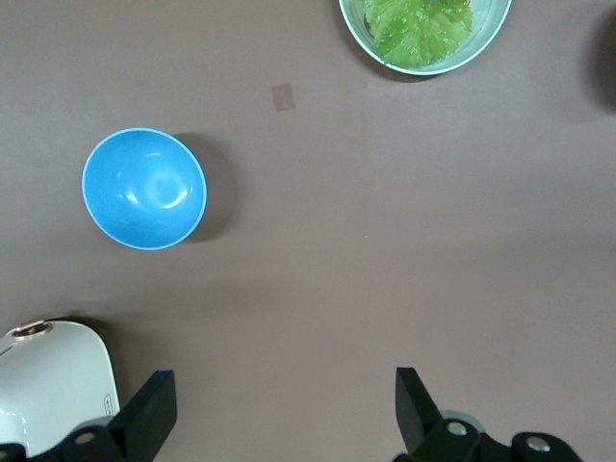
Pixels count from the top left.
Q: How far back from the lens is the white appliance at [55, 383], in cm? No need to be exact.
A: 39 cm from the camera.
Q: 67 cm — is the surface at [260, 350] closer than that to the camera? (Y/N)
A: Y
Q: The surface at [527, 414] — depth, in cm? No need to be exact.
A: 55 cm, roughly.
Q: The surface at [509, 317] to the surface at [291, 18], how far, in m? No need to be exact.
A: Best guess: 0.48 m.
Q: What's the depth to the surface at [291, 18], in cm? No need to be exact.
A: About 43 cm from the camera.
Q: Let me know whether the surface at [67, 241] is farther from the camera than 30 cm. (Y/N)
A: Y
